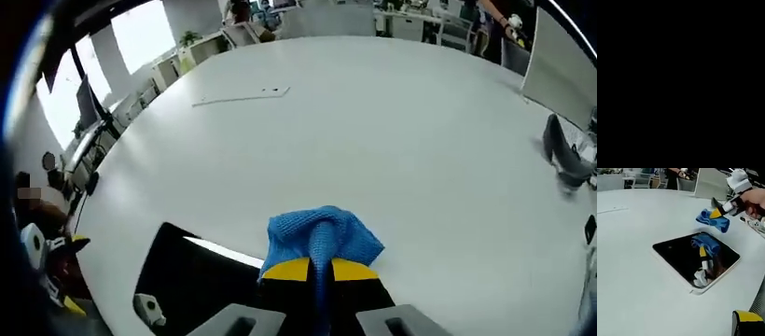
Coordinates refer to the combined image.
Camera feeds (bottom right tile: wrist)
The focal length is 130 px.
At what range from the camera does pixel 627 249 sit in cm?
28.6

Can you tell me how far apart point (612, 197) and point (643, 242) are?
0.636 metres

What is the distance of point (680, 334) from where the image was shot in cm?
15.6

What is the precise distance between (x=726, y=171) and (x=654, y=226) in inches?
211.27

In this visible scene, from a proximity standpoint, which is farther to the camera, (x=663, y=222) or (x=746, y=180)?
(x=663, y=222)

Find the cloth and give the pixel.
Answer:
(711,221)

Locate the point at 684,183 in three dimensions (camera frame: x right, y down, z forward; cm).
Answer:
(8.5, -91.0, 150.2)

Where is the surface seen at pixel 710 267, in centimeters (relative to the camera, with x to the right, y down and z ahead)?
(7.3, 3.5, 29.8)

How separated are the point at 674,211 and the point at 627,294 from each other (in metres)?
0.507

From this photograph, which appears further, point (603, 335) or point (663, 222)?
point (663, 222)

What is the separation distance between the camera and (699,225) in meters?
0.528

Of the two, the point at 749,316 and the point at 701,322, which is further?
the point at 701,322

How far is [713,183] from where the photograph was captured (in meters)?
1.221

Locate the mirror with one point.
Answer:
(696, 257)

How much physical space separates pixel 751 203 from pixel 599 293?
17.49 inches

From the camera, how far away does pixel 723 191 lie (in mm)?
1414

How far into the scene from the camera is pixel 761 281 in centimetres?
31.9

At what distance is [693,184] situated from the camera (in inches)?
60.51

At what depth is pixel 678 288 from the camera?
0.755 feet
